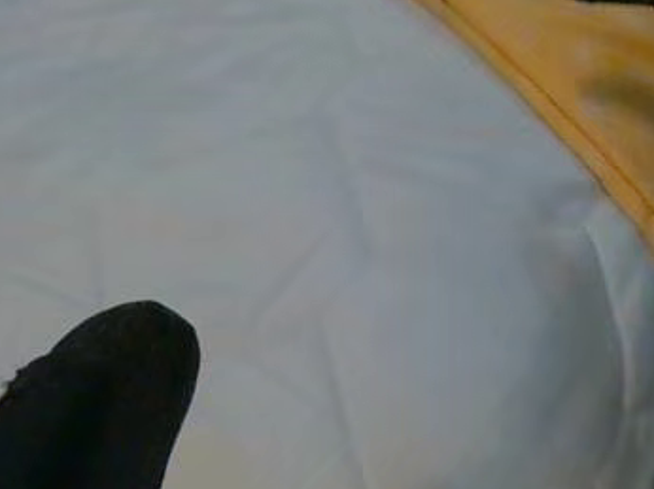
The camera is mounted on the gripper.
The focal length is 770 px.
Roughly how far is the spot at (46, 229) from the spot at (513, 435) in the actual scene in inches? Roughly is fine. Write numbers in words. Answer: Ten inches
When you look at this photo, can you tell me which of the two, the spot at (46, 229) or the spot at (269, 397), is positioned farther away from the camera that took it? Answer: The spot at (46, 229)
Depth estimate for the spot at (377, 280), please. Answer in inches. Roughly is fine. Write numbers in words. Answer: Thirteen inches
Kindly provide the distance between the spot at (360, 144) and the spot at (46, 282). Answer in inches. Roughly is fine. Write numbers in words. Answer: Six inches
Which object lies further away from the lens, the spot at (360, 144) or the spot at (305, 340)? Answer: The spot at (360, 144)
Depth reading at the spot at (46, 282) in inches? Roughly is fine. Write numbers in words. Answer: Fifteen inches
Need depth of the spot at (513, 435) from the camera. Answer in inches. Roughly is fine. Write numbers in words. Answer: Twelve inches
